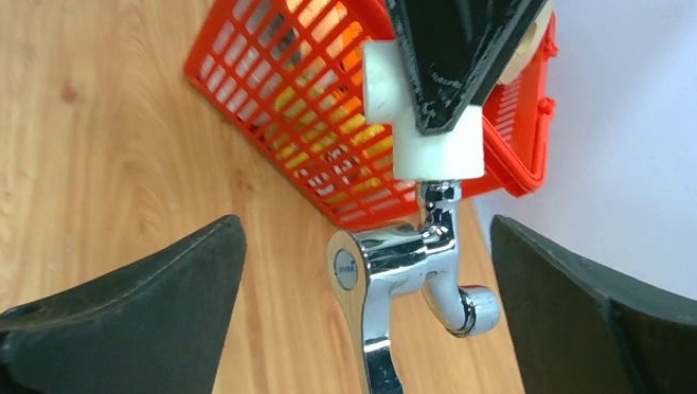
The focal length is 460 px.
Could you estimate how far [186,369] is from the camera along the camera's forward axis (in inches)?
4.28

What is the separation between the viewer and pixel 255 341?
418mm

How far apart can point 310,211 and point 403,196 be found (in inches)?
4.84

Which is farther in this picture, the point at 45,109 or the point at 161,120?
the point at 161,120

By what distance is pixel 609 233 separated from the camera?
63.2 cm

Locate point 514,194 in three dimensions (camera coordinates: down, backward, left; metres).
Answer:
(-0.002, -0.371, -0.138)

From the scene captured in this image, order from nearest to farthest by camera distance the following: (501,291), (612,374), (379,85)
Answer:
(612,374), (501,291), (379,85)

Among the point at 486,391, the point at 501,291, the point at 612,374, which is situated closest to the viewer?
the point at 612,374

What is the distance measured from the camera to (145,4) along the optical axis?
0.476 meters

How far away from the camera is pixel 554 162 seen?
701mm

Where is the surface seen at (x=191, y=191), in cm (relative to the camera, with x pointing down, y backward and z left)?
(-0.6, -43.2, 14.6)

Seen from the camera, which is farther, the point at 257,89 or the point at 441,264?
the point at 257,89

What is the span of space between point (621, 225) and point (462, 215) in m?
0.228

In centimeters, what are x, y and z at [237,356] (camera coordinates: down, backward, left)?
(13.7, -40.3, 9.5)

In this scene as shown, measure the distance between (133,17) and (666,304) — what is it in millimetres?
512

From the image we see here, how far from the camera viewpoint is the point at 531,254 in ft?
0.375

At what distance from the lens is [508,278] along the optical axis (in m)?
0.135

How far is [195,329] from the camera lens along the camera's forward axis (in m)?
0.114

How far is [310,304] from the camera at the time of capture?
472 millimetres

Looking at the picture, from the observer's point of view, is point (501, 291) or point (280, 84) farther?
point (280, 84)

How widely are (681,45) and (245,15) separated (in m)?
0.579

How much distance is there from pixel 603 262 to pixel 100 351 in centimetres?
69.5

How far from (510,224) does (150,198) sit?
1.143 feet
